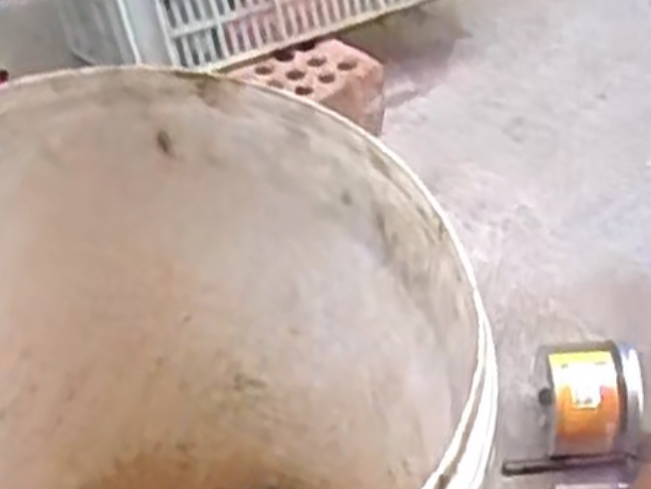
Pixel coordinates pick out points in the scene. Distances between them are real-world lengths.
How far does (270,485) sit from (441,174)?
38.2 cm

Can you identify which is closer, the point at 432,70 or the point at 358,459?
the point at 358,459

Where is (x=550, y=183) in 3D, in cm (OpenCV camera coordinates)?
(21.6, -5.9, 107.0)

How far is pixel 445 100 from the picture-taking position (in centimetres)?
121.3

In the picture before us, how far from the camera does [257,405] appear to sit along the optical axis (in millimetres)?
740

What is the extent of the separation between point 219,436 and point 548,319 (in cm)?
31.2

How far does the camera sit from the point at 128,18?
105.7cm

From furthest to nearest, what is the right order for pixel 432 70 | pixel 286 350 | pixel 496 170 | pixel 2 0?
1. pixel 2 0
2. pixel 432 70
3. pixel 496 170
4. pixel 286 350

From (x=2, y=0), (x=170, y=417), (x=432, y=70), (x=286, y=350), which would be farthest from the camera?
(x=2, y=0)

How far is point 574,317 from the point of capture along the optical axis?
0.929 metres

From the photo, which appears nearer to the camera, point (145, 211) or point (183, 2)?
point (145, 211)

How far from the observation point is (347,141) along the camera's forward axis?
547 millimetres

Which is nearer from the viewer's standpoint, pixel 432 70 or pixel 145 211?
pixel 145 211

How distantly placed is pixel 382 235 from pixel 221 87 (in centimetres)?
11.1

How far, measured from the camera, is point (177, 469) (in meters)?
0.792

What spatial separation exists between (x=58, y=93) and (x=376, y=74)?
574 millimetres

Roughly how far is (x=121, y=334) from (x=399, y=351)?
0.626ft

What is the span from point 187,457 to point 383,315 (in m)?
0.254

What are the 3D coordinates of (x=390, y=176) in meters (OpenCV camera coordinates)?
(0.031, -0.032, 0.533)

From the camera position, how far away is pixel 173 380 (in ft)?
2.394

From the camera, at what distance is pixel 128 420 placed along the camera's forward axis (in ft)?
2.465

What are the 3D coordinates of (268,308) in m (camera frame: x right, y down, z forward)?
(-0.033, 0.038, 0.671)

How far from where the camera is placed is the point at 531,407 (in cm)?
84.8
